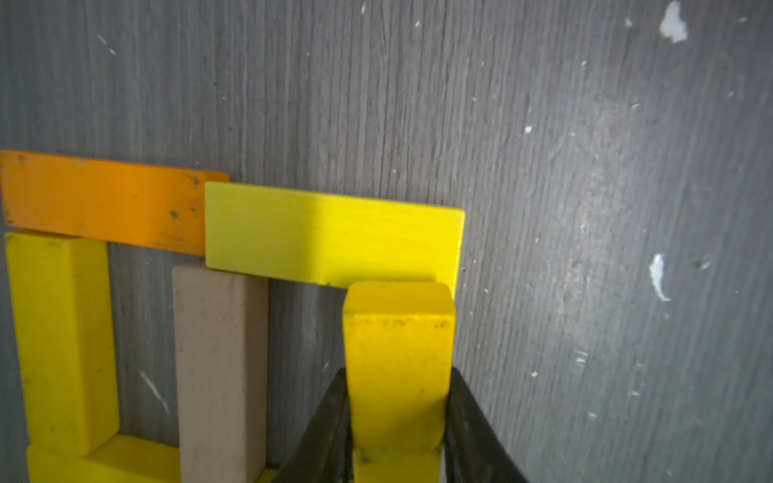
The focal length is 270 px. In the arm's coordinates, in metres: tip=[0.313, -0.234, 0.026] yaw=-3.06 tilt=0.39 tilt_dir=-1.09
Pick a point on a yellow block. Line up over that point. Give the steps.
Yellow block: at (397, 364)
Spot straight below the gripper: (393, 384)
Offset right in the image ≈ 0.004 m
Offset up in the image ≈ 0.018 m
Image right, in the arm's axes = (cos(yaw), sin(yaw)) = (cos(-3.06), sin(-3.06)) = (-0.997, -0.082)
Image up, in the arm's axes = (-sin(yaw), cos(yaw)) = (0.082, -0.997)
Move = offset right × image right + offset up × image up = 0.004 × (-0.997, -0.082) + 0.018 × (0.082, -0.997) = (-0.003, -0.018) m
Target = tip + move = (0.313, -0.234) + (-0.003, -0.018) = (0.310, -0.252) m
Length of the move = √((-0.003)² + (-0.018)²) = 0.018 m
Lined up before moving (within 0.02 m)? 0.018 < 0.02, so yes
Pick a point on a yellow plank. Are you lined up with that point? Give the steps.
Yellow plank: at (334, 238)
Spot straight below the gripper: (393, 384)
Offset right in the image ≈ -0.018 m
Offset up in the image ≈ 0.049 m
Image right, in the arm's axes = (cos(yaw), sin(yaw)) = (cos(-3.06), sin(-3.06)) = (-0.997, -0.082)
Image up, in the arm's axes = (-sin(yaw), cos(yaw)) = (0.082, -0.997)
Move = offset right × image right + offset up × image up = -0.018 × (-0.997, -0.082) + 0.049 × (0.082, -0.997) = (0.022, -0.047) m
Target = tip + move = (0.313, -0.234) + (0.022, -0.047) = (0.335, -0.281) m
Length of the move = √(0.022² + (-0.047)²) = 0.052 m
Lined up (within 0.02 m)? 0.052 ≥ 0.02, so no
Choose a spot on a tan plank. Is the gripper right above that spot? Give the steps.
Tan plank: at (219, 368)
Spot straight below the gripper: (393, 384)
Offset right in the image ≈ -0.065 m
Offset up in the image ≈ 0.002 m
Image right, in the arm's axes = (cos(yaw), sin(yaw)) = (cos(-3.06), sin(-3.06)) = (-0.997, -0.082)
Image up, in the arm's axes = (-sin(yaw), cos(yaw)) = (0.082, -0.997)
Move = offset right × image right + offset up × image up = -0.065 × (-0.997, -0.082) + 0.002 × (0.082, -0.997) = (0.065, 0.003) m
Target = tip + move = (0.313, -0.234) + (0.065, 0.003) = (0.378, -0.231) m
Length of the move = √(0.065² + 0.003²) = 0.065 m
Lined up (within 0.02 m)? 0.065 ≥ 0.02, so no
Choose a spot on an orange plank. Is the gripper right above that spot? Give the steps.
Orange plank: at (100, 201)
Spot straight below the gripper: (393, 384)
Offset right in the image ≈ -0.109 m
Offset up in the image ≈ 0.060 m
Image right, in the arm's axes = (cos(yaw), sin(yaw)) = (cos(-3.06), sin(-3.06)) = (-0.997, -0.082)
Image up, in the arm's axes = (-sin(yaw), cos(yaw)) = (0.082, -0.997)
Move = offset right × image right + offset up × image up = -0.109 × (-0.997, -0.082) + 0.060 × (0.082, -0.997) = (0.114, -0.051) m
Target = tip + move = (0.313, -0.234) + (0.114, -0.051) = (0.427, -0.285) m
Length of the move = √(0.114² + (-0.051)²) = 0.125 m
Lined up (within 0.02 m)? 0.125 ≥ 0.02, so no
